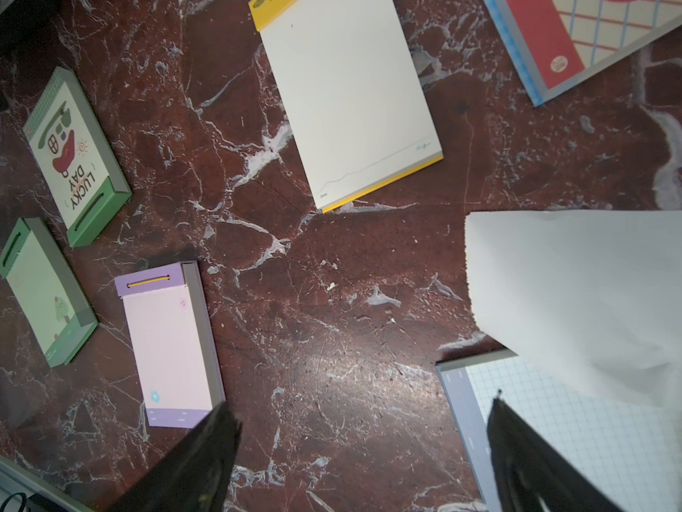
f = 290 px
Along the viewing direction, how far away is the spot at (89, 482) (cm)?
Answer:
39.0 cm
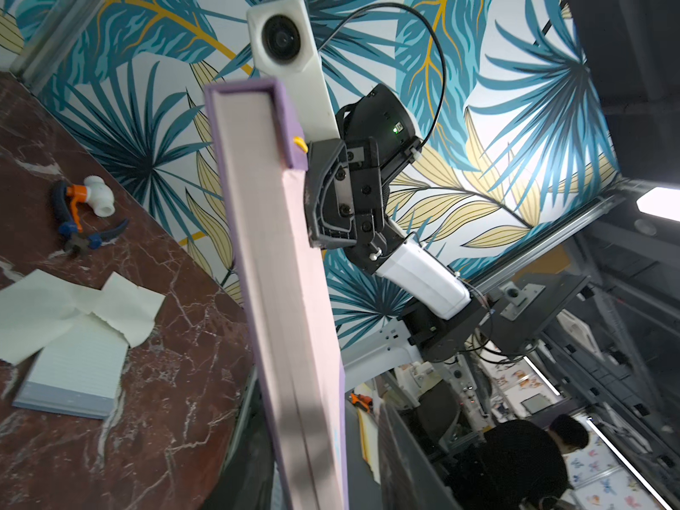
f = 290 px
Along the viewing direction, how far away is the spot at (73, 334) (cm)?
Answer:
34.5 cm
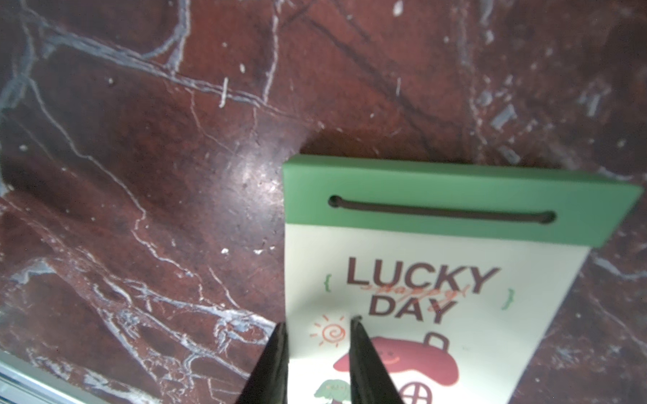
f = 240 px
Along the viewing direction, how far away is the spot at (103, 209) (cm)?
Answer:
10.4 cm
